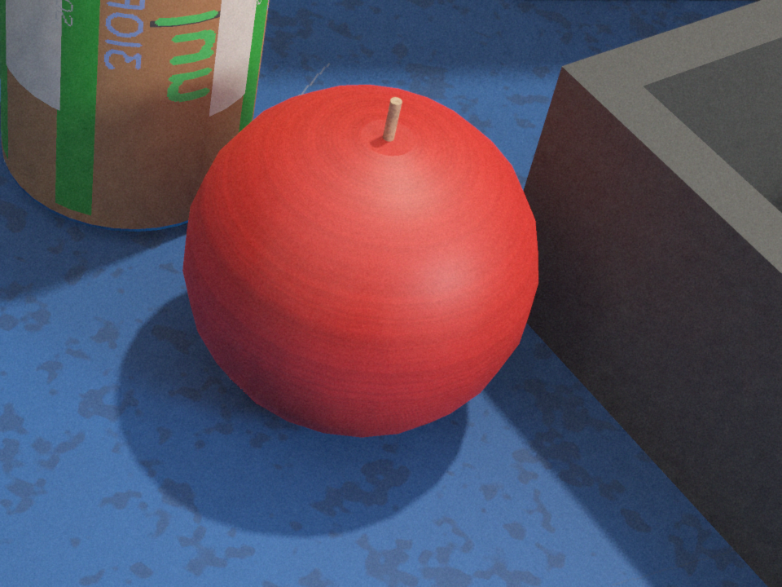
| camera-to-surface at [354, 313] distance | 32 centimetres. |
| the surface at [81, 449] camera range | 36 centimetres. |
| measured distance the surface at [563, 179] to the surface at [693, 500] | 8 centimetres. |
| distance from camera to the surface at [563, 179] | 38 centimetres. |
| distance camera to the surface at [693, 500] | 38 centimetres. |
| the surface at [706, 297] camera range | 35 centimetres. |
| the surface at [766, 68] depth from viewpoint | 40 centimetres. |
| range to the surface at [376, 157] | 33 centimetres. |
